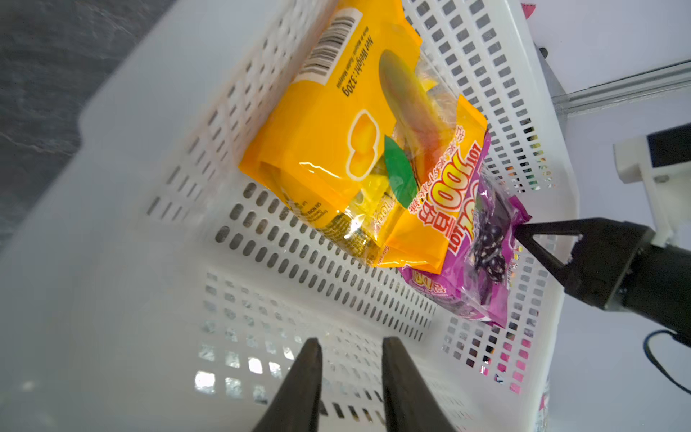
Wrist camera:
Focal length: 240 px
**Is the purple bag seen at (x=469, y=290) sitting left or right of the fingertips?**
right

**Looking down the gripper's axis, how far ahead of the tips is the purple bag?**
9.4 cm

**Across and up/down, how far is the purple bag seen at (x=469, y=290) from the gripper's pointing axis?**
10.3 cm to the right and 6.0 cm down

